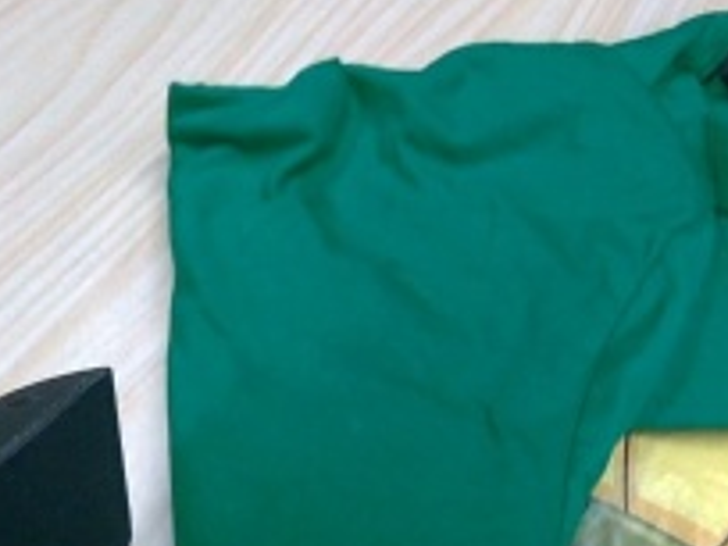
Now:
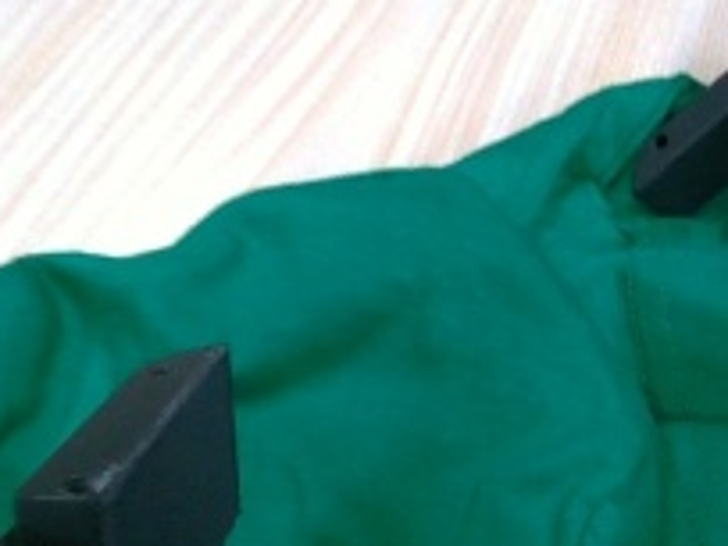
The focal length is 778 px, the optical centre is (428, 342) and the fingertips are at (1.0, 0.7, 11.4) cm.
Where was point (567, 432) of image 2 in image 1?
[660, 193]
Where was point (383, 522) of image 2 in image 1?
[541, 228]
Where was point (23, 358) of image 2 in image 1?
[331, 117]
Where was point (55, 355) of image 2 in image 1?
[345, 122]
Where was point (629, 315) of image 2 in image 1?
[708, 145]
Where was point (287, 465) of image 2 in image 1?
[488, 197]
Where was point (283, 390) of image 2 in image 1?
[486, 158]
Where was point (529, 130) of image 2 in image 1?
[654, 35]
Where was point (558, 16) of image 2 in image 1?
out of view
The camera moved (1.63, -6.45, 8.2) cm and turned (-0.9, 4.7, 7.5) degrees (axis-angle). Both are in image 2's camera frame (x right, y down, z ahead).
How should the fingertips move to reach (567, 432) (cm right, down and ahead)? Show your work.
In image 1: (660, 193)
Lens distortion: small
With the camera's turn undone = (660, 193) rotated by (0.9, -4.7, -7.5) degrees = (571, 159)
Shift in y = 159 - 432 = -273 px
Pixels from centre = 159 - 342 = -183 px
Depth = (focal length * move down - pixels from centre * move ahead) / shift = (778 * (-6.45) - (-183) * 8.2) / (-273) = (-5018.1 - (-1500.6)) / (-273) = -3517.5 / (-273) = 12.9 cm
Right of the camera = (x - centre x) * depth / focal length = (567 - 428) * 12.9 / 778 = 2.3 cm
Down from the camera = (y - centre y) * depth / focal length = (432 - 342) * 12.9 / 778 = 1.5 cm
Offset = (right, down, depth) - fingertips = (2.3, 1.5, 12.9) - (1.0, 0.7, 11.4) = (1.3, 0.8, 1.5) cm
Between the fingers? maybe
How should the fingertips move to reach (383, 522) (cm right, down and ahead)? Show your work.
In image 1: (541, 228)
Lens distortion: small
With the camera's turn undone = (541, 228) rotated by (0.9, -4.7, -7.5) degrees = (460, 207)
Shift in y = 207 - 522 = -315 px
Pixels from centre = 207 - 342 = -135 px
Depth = (focal length * move down - pixels from centre * move ahead) / shift = (778 * (-6.45) - (-135) * 8.2) / (-315) = (-5018.1 - (-1107)) / (-315) = -3911.1 / (-315) = 12.4 cm
Right of the camera = (x - centre x) * depth / focal length = (383 - 428) * 12.4 / 778 = -0.7 cm
Down from the camera = (y - centre y) * depth / focal length = (522 - 342) * 12.4 / 778 = 2.9 cm
Offset = (right, down, depth) - fingertips = (-0.7, 2.9, 12.4) - (1.0, 0.7, 11.4) = (-1.7, 2.2, 1.0) cm
Between the fingers? no
